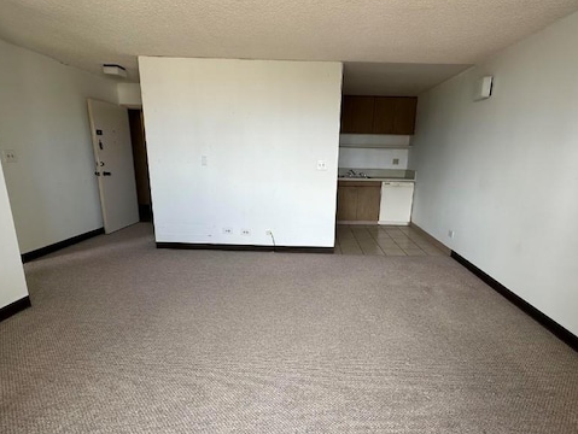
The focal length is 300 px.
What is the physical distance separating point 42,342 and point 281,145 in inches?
114

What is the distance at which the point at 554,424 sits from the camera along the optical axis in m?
1.36

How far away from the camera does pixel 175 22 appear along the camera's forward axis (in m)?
2.68

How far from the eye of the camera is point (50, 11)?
2604 mm

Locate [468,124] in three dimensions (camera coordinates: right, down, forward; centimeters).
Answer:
(221, -112, 357)

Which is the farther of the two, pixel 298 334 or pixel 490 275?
pixel 490 275

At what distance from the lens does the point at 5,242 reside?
8.00ft

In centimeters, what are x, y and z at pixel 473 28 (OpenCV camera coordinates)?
(153, -155, 243)

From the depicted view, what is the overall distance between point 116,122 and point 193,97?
206 centimetres

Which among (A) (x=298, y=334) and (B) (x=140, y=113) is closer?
(A) (x=298, y=334)

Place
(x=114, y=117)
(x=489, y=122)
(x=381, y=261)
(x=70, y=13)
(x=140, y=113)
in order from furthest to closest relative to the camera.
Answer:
1. (x=140, y=113)
2. (x=114, y=117)
3. (x=381, y=261)
4. (x=489, y=122)
5. (x=70, y=13)

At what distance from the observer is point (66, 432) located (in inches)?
58.0

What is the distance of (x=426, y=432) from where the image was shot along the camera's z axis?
1.37 metres

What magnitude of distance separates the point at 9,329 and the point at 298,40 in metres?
3.32

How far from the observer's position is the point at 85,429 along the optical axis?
4.87 feet

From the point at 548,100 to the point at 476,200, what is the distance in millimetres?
1265

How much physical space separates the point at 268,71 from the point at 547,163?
9.75 feet

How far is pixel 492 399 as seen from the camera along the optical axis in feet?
5.03

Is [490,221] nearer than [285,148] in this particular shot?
Yes

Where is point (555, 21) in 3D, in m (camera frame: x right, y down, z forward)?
(2.06, -1.50, 2.22)

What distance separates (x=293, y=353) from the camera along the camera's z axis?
1.99m

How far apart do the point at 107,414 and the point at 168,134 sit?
3.14 metres

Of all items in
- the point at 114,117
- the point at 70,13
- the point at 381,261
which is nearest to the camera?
the point at 70,13
